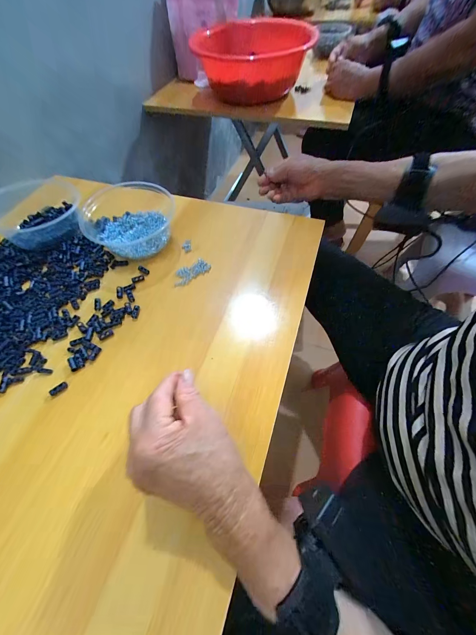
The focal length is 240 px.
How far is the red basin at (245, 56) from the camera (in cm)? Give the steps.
Endpoints: (189, 47), (319, 35)
True size ≈ 36.8 cm
Size in the image = √((319 - 189)² + (47 - 35)²) = 131 px
Distance from the camera = focal length × true size / size in the image = 240 × 36.8 / 131 = 67.4 cm
